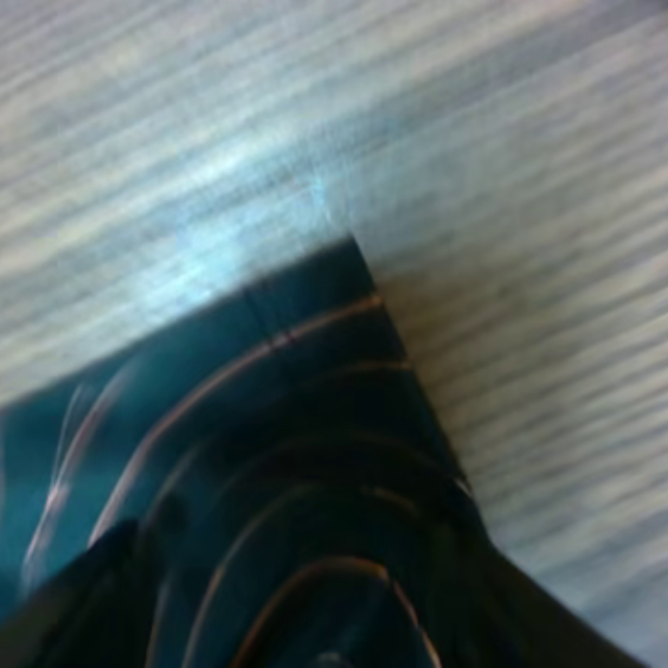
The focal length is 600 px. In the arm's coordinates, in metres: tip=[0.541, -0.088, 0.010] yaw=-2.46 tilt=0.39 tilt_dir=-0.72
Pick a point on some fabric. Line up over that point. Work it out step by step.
Fabric: at (218, 485)
Spot straight below the gripper: (294, 522)
Offset right in the image ≈ -0.014 m
Offset up in the image ≈ 0.006 m
Image right, in the arm's axes = (cos(yaw), sin(yaw)) = (cos(-2.46), sin(-2.46)) = (-0.777, -0.630)
Image up, in the arm's axes = (-sin(yaw), cos(yaw)) = (0.630, -0.777)
Move = offset right · image right + offset up · image up = -0.014 · (-0.777, -0.630) + 0.006 · (0.630, -0.777) = (0.015, 0.004) m
Goal = tip + move = (0.541, -0.088) + (0.015, 0.004) = (0.556, -0.084) m
Distance to move = √(0.015² + 0.004²) = 0.016 m
Lined up before the move (within 0.02 m)? 0.016 < 0.02, so yes
